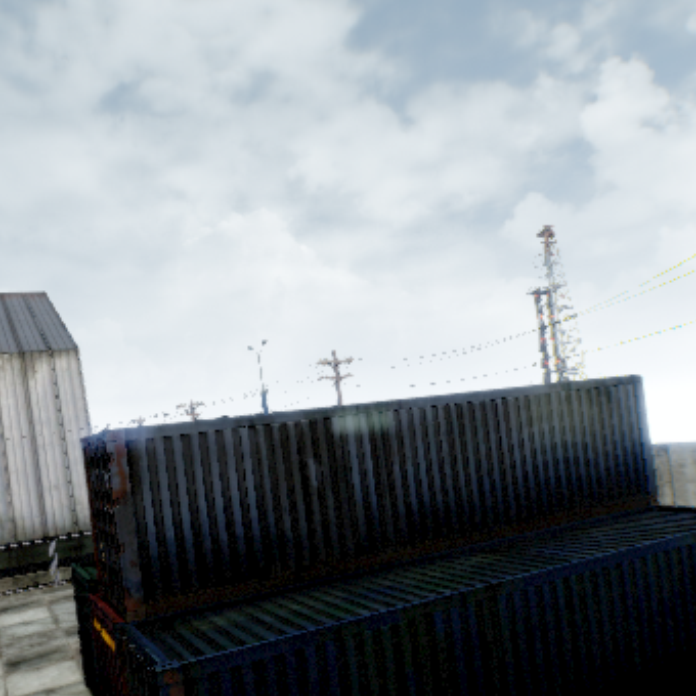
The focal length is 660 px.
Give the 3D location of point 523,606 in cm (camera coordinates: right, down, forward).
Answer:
(263, 405, 1009)

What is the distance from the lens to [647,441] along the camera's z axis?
15.9 meters

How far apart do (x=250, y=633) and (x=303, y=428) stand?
3832 millimetres

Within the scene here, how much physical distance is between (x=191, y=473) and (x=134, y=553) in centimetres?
156

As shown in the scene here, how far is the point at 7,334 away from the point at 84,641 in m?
25.1

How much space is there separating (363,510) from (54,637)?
529 inches

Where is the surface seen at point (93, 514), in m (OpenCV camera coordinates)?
(-4.85, 3.22, 11.57)

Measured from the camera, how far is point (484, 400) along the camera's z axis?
13.7m

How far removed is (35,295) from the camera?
1678 inches

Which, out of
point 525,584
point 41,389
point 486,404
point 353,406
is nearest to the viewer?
point 525,584

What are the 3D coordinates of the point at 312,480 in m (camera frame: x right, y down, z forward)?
(-0.68, 2.41, 11.38)

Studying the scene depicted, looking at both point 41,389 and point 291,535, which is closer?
point 291,535

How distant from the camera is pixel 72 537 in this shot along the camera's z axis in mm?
29548

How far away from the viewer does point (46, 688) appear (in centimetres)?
1446

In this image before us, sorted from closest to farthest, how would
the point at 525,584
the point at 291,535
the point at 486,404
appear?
1. the point at 525,584
2. the point at 291,535
3. the point at 486,404

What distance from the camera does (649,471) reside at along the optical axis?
15.8 m

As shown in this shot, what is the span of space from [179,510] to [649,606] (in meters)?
8.13

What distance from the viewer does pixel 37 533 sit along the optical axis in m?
28.8

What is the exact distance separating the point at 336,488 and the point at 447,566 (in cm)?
243

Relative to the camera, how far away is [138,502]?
974cm

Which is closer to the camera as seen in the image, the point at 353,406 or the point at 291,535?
the point at 291,535

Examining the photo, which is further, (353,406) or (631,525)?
(631,525)

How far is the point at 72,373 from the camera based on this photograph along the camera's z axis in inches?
1291
